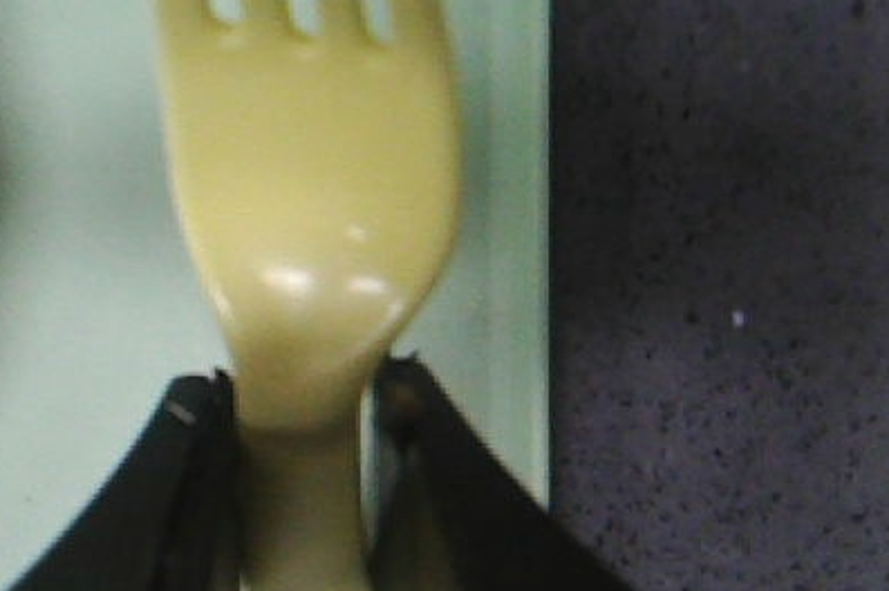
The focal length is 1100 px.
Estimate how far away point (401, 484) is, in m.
0.094
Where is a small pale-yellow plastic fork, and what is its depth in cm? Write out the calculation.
Location: (312, 139)
Edges: (191, 248), (456, 222)
Span in the image = sqrt((456 - 191)**2 + (248 - 222)**2) = 266 px
True span ~ 2.6 cm
Distance from the camera = focal length * true span / span in the image = 1100 * 2.6 / 266 = 10.8 cm
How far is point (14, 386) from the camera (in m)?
0.223
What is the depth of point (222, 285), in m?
0.108
